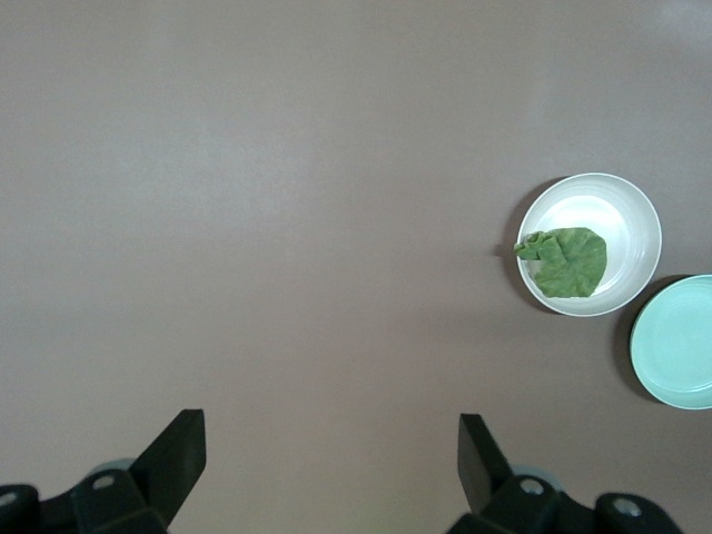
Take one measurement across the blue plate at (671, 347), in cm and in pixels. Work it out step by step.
Actual span ≈ 17.9 cm
Edge pixels: (671, 285), (671, 405)
Apparent span = 405 - 285 = 120 px
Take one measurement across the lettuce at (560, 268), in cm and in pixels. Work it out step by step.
Actual span ≈ 9.6 cm
Edge pixels: (560, 228), (560, 296)
Apparent span = 296 - 228 = 68 px
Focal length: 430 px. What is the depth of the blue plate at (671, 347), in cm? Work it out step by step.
Distance from the camera = focal length · actual span / apparent span = 430 · 17.9 / 120 = 64.1 cm
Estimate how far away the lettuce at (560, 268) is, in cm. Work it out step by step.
Distance from the camera = focal length · actual span / apparent span = 430 · 9.6 / 68 = 60.7 cm
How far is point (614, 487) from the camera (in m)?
0.662
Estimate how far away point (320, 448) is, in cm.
65.9
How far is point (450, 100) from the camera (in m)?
0.588
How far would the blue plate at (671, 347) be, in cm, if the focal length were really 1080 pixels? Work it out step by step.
Distance from the camera = focal length · actual span / apparent span = 1080 · 17.9 / 120 = 161.1 cm
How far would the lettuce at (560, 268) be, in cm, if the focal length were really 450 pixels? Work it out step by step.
Distance from the camera = focal length · actual span / apparent span = 450 · 9.6 / 68 = 63.5 cm
